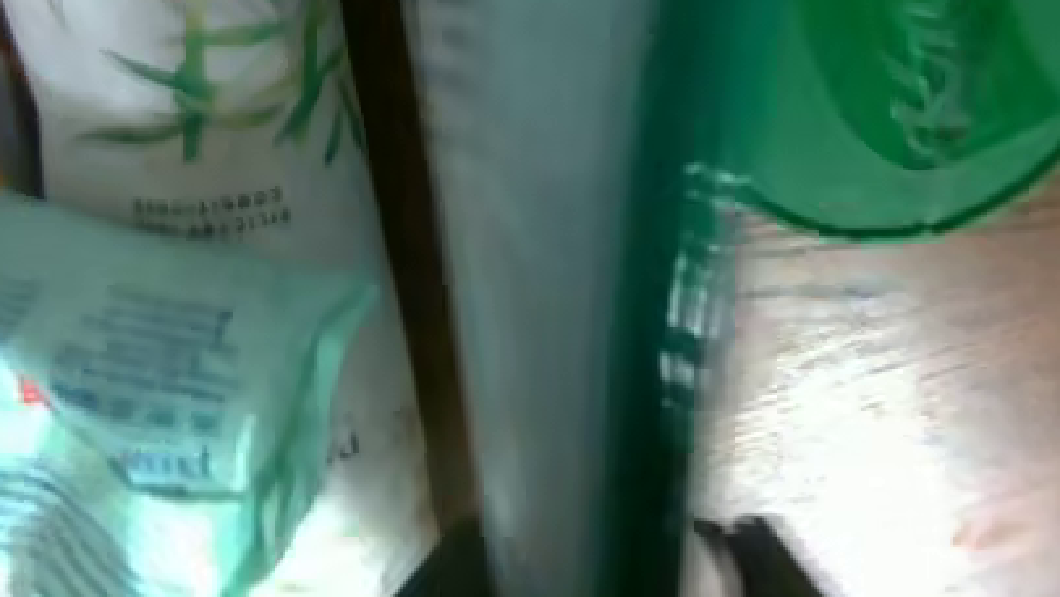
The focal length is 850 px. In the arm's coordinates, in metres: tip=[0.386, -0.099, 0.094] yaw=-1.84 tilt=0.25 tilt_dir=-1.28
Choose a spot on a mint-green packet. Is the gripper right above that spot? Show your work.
Mint-green packet: at (53, 373)
Going straight down, the gripper lands at: (507, 279)
Gap right in the image: about -0.067 m
Gap up in the image: about 0.013 m (measured parallel to the ground, though from here the point appears below the landing spot)
Image right, in the arm's axes = (cos(yaw), sin(yaw)) = (cos(-1.84), sin(-1.84)) = (-0.266, -0.964)
Image up, in the arm's axes = (-sin(yaw), cos(yaw)) = (0.964, -0.266)
Move = gap right * image right + gap up * image up = -0.067 * (-0.266, -0.964) + 0.013 * (0.964, -0.266) = (0.030, 0.061) m
New position = tip + move = (0.386, -0.099) + (0.030, 0.061) = (0.416, -0.038) m
Distance to move = sqrt(0.030^2 + 0.061^2) = 0.068 m
Lined up (within 0.02 m)? 0.068 >= 0.02, so no
